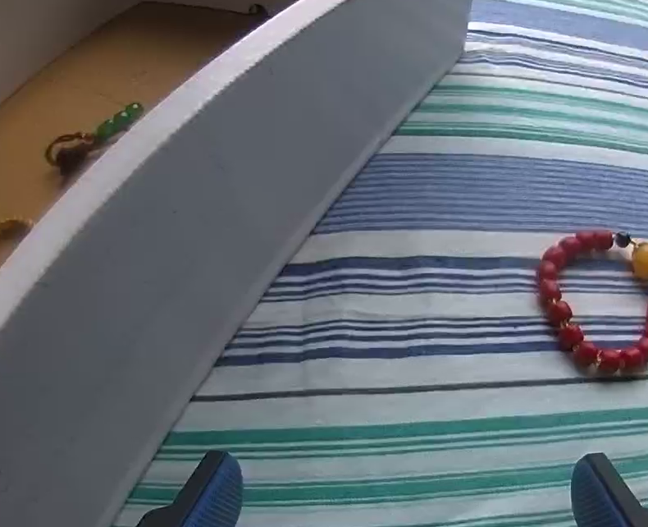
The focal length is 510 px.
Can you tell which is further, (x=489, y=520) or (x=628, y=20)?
(x=628, y=20)

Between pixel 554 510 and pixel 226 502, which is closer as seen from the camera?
pixel 226 502

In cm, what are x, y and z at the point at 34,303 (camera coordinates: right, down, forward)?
(-6.7, 0.7, 10.3)

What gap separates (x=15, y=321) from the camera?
0.099 meters

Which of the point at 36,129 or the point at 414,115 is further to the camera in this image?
the point at 36,129

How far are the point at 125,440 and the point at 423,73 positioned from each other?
0.231 metres

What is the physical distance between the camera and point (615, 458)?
155 millimetres

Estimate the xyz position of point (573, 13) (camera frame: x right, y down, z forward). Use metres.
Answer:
(0.199, -0.220, 0.356)

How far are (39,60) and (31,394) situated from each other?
0.354 meters

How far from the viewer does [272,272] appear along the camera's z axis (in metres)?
0.210

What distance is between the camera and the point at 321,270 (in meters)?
0.214

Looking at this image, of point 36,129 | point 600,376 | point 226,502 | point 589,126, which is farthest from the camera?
point 36,129

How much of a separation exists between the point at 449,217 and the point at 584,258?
0.065m

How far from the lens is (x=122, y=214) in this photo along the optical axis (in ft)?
0.394

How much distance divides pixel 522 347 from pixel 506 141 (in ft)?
0.408

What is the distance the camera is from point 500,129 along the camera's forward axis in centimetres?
26.3

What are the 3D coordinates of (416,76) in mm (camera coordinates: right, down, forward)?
(46, -101, 257)

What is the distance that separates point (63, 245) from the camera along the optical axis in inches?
4.17

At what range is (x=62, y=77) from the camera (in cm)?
33.9

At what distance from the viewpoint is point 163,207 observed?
13.4cm

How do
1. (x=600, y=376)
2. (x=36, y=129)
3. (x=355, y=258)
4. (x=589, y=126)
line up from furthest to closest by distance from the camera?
1. (x=36, y=129)
2. (x=589, y=126)
3. (x=355, y=258)
4. (x=600, y=376)

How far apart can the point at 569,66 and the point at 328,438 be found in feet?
0.951

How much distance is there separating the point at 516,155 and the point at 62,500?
0.254 metres
